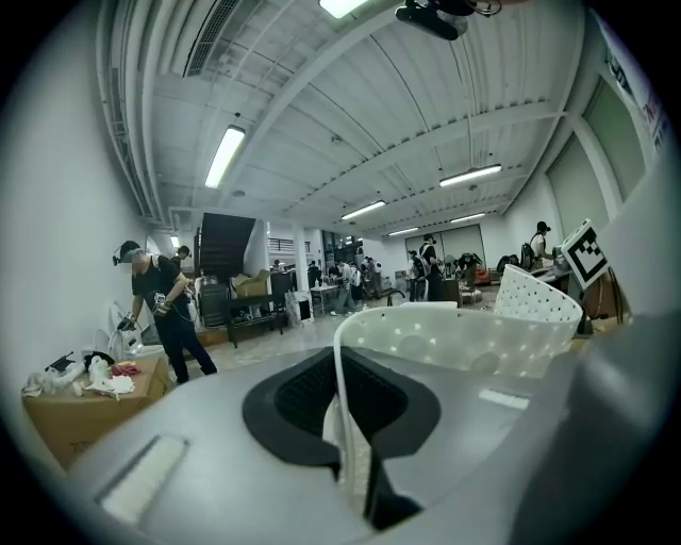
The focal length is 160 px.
So how much further back is the spot at (402, 171) than the spot at (231, 155), then?
1.29 m

Does the spot at (306, 145) fall at a range of less than 3 m from the camera? Return a boolean.
True

Which one is farther, camera-wise: the spot at (299, 172) or the spot at (394, 224)?
The spot at (394, 224)

